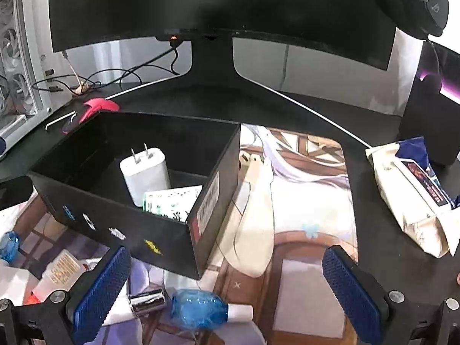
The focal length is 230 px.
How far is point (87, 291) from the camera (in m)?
0.07
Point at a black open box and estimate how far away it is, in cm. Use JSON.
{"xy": [156, 241], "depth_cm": 14.1}
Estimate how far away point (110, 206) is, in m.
0.13
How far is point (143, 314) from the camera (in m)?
0.14
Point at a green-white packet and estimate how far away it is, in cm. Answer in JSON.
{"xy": [171, 205], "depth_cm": 19.5}
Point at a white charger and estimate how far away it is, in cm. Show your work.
Location: (146, 174)
Opposite edges: (125, 183), (167, 168)
Size in pixels = sqrt((167 - 125)^2 + (183 - 168)^2) = 45 px
Actual size: about 4.1 cm
Distance from the camera = focal length * actual size / size in pixels = 230 * 4.1 / 45 = 21.0 cm
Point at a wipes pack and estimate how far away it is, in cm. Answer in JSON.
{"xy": [418, 199], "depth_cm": 19.3}
